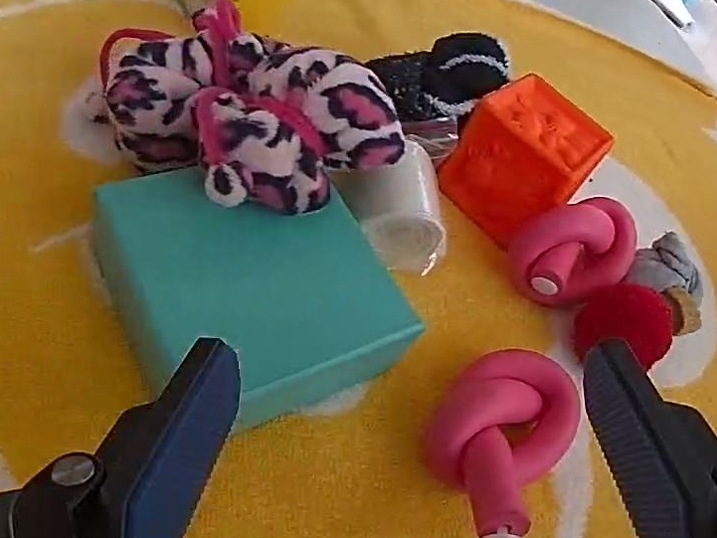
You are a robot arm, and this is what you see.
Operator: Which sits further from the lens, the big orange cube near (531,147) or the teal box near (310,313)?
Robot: The big orange cube
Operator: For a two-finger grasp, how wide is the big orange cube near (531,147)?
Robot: 2.1 inches
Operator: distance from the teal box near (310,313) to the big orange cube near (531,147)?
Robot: 4.7 inches
